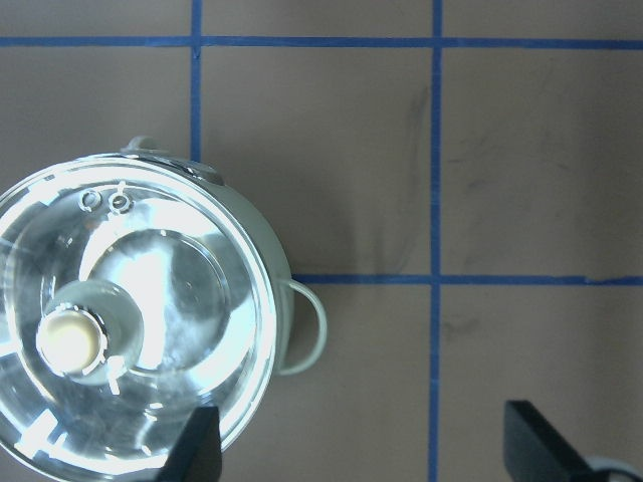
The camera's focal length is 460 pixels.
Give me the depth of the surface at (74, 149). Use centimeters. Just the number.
46.8
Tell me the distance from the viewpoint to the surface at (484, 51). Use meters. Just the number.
0.466
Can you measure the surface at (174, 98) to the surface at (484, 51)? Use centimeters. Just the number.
31.5
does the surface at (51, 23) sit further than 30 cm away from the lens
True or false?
true
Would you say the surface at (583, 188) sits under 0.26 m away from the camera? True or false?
false
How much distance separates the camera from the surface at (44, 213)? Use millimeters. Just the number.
359
